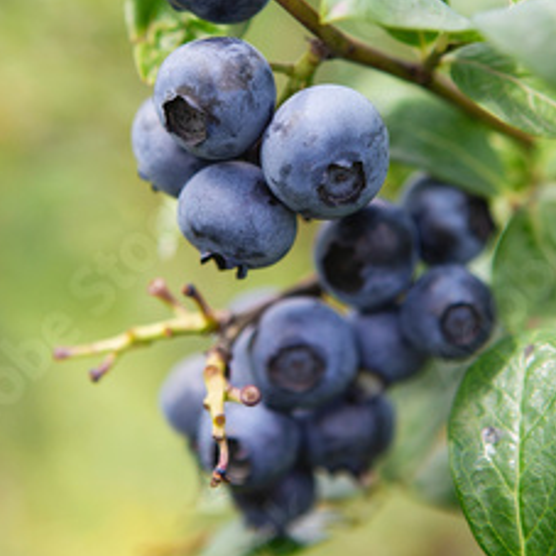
Let me know the depth of the blueberry cluster seen at [341, 351]. Round it. Say it as you would aloud.
Twenty-two centimetres
